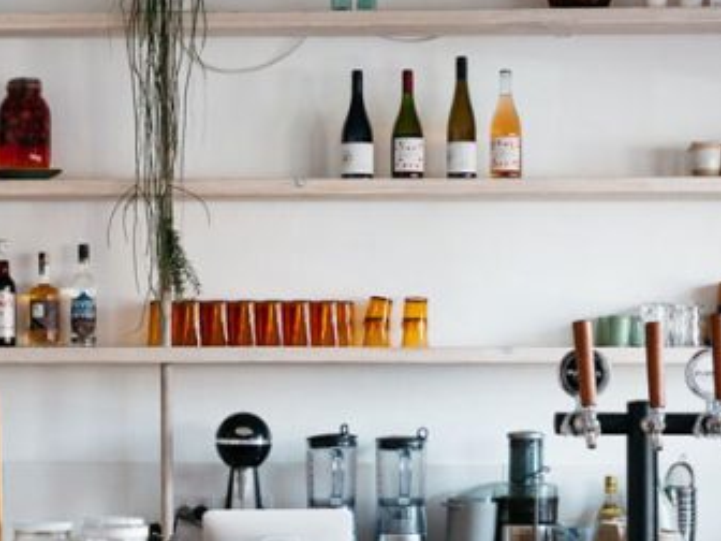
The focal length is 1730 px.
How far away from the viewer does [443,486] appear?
14.8 feet

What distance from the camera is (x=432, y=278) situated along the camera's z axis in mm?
4519

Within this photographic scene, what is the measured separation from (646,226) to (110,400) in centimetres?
145

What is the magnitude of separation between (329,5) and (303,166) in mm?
411

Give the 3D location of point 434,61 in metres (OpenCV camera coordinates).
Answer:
(0.18, -0.53, 4.52)

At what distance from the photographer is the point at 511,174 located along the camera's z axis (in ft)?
14.3

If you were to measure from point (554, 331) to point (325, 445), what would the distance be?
2.26 feet

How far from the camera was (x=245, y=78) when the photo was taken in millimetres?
4495

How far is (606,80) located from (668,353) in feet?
2.38

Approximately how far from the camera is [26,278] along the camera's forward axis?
14.5 feet

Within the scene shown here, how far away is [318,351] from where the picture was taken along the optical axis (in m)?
4.23

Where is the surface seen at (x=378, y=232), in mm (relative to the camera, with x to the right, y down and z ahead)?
(44, -96, 4517)

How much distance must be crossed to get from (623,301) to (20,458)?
1.61m

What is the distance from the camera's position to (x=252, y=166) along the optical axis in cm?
449

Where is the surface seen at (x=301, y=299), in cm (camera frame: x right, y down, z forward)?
(-15, 7, 447)

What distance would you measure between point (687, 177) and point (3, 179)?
170 centimetres

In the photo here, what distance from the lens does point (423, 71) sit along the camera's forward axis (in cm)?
452

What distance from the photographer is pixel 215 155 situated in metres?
4.48
